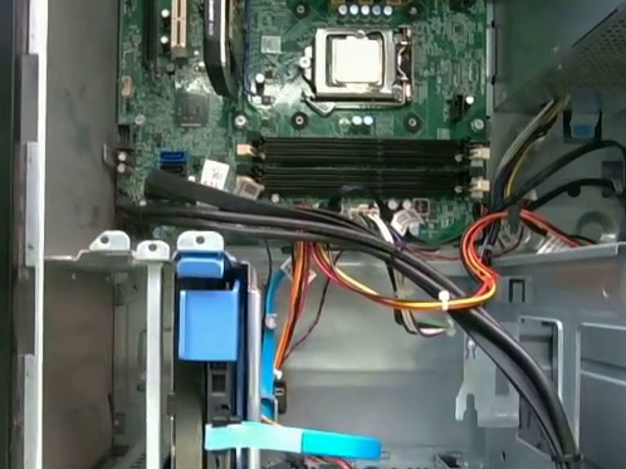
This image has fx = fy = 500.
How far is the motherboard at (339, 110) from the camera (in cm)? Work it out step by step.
Physical span ≈ 24.6 cm
Edges: (118, 110), (485, 110)
Span in the image = 485 − 118 = 367 px
Distance from the camera = focal length × physical span ÷ span in the image = 500 × 24.6 ÷ 367 = 33.5 cm
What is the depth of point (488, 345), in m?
0.244
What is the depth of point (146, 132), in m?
0.330
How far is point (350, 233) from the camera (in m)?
0.266
